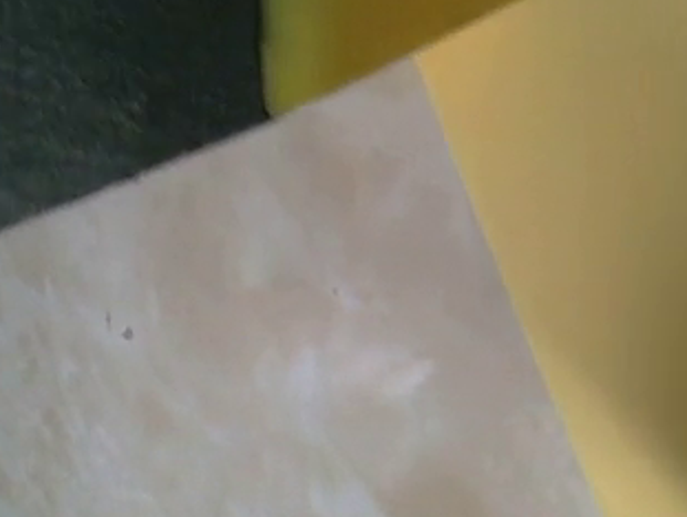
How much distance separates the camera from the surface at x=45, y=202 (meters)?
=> I'd estimate 0.070 meters.
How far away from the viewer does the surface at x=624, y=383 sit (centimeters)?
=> 11.9 centimeters.
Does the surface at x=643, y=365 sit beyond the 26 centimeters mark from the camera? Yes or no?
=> No.
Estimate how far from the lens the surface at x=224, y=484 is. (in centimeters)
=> 20.4 centimeters, roughly.
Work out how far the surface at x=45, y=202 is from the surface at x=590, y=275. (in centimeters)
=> approx 7.7 centimeters
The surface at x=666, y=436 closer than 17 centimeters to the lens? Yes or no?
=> Yes.
